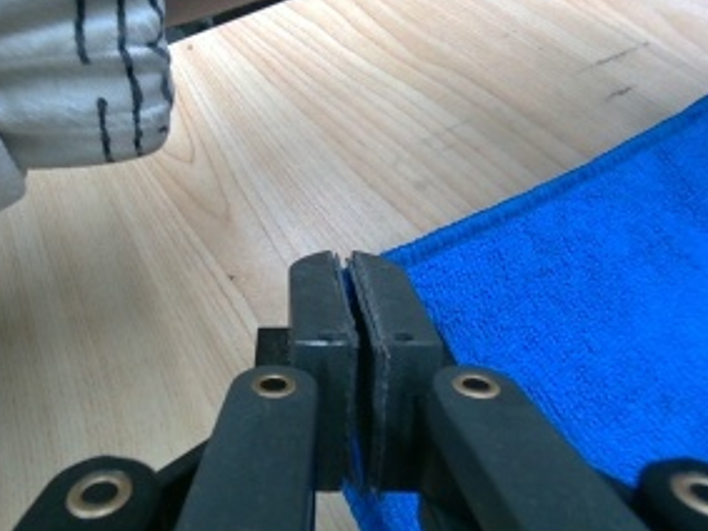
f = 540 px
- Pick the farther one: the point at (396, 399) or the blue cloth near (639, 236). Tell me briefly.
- The blue cloth near (639, 236) is further away.
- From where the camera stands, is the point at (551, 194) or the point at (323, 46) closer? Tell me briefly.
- The point at (551, 194) is closer.
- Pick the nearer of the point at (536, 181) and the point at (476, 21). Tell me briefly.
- The nearer one is the point at (536, 181).
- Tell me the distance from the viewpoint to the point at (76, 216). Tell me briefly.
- 204 millimetres.
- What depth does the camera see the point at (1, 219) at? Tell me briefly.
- 204 millimetres from the camera.
